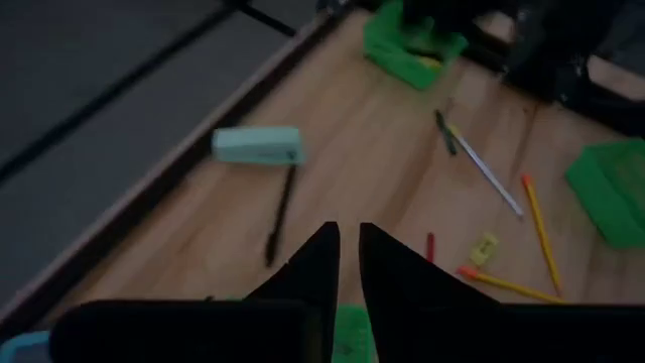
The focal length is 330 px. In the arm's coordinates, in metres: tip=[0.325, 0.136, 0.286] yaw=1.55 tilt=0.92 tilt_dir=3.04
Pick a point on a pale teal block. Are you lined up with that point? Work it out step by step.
Pale teal block: at (254, 145)
Where the gripper would land if lowered straight down: (306, 345)
Error right in the image ≈ -0.077 m
Error up in the image ≈ 0.225 m
Image right, in the arm's axes = (cos(yaw), sin(yaw)) = (cos(1.55), sin(1.55)) = (0.021, 1.000)
Image up, in the arm's axes = (-sin(yaw), cos(yaw)) = (-1.000, 0.021)
Move = error right · image right + error up · image up = -0.077 · (0.021, 1.000) + 0.225 · (-1.000, 0.021) = (-0.227, -0.072) m
Target = tip + move = (0.325, 0.136) + (-0.227, -0.072) = (0.098, 0.064) m
Length of the move = √((-0.227)² + (-0.072)²) = 0.238 m
Lined up (within 0.02 m)? 0.238 ≥ 0.02, so no
